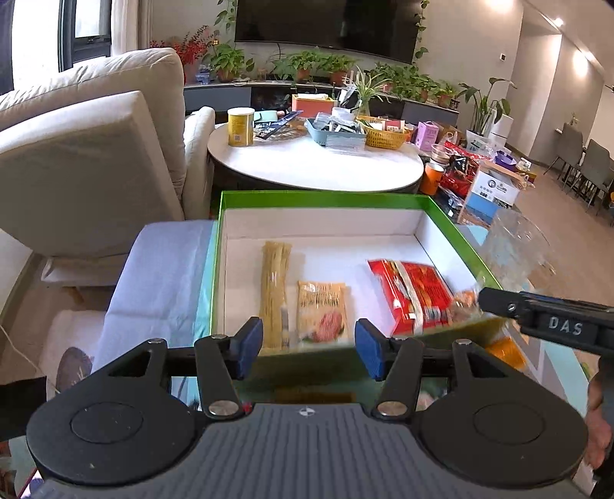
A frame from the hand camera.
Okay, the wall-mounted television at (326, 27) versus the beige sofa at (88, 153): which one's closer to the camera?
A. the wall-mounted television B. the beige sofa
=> B
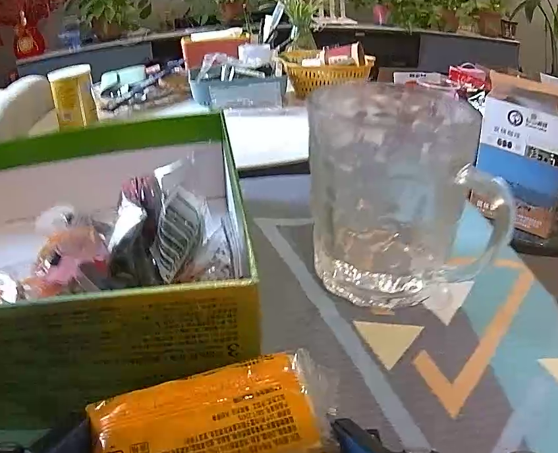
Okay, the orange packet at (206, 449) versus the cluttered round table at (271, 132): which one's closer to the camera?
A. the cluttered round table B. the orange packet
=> B
